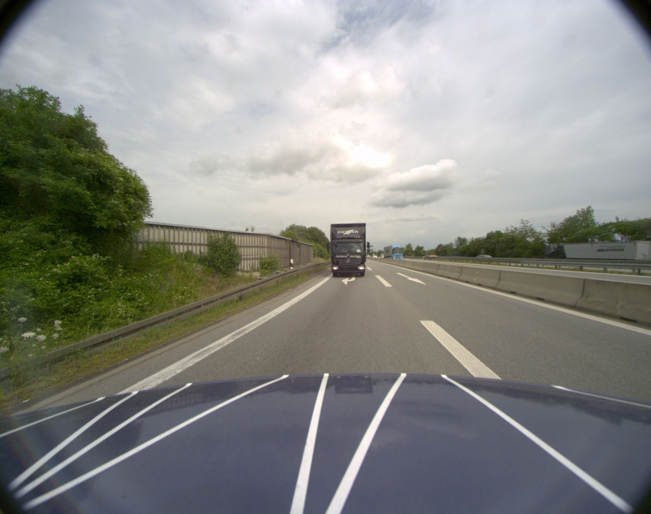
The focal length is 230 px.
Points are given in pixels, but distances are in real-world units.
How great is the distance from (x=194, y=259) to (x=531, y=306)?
1353cm

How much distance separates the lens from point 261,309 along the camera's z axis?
713cm

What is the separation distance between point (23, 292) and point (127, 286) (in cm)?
179

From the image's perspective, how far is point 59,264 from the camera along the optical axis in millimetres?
6081

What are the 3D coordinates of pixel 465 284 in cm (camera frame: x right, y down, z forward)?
(722, 133, 1189)

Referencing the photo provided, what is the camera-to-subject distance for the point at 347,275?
1831cm

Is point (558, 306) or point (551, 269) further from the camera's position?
point (551, 269)

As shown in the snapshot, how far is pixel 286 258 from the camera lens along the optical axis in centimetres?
1941

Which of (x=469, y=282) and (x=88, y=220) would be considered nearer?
(x=88, y=220)

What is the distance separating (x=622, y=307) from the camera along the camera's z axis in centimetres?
511

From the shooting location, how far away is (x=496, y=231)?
76.7 meters

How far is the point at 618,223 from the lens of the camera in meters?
40.7

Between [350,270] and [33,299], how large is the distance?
13.1 m

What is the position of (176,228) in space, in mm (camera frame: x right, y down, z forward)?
(-7133, -1465, 10868)

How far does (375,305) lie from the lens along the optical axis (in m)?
7.48

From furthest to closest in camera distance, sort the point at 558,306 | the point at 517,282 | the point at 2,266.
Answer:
the point at 517,282
the point at 558,306
the point at 2,266

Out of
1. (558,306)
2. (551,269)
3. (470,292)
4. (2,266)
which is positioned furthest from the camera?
(551,269)

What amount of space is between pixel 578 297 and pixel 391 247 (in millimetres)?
55700

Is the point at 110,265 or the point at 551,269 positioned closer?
the point at 110,265

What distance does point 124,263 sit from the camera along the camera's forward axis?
8720 mm

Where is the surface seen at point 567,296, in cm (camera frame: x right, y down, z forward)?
(679, 104, 644)

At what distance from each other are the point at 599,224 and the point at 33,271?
274ft

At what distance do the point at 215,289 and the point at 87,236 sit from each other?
4773 millimetres
